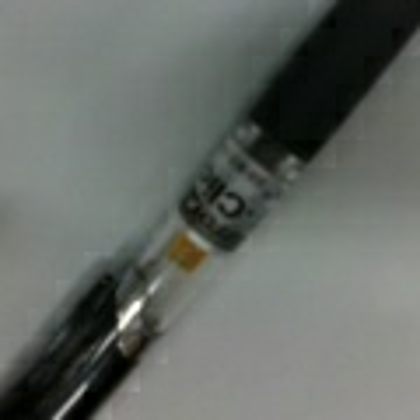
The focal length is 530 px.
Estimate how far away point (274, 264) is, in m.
0.095
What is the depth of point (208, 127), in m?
0.086
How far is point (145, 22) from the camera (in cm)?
8.0
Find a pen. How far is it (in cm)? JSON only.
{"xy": [92, 344], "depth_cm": 9.1}
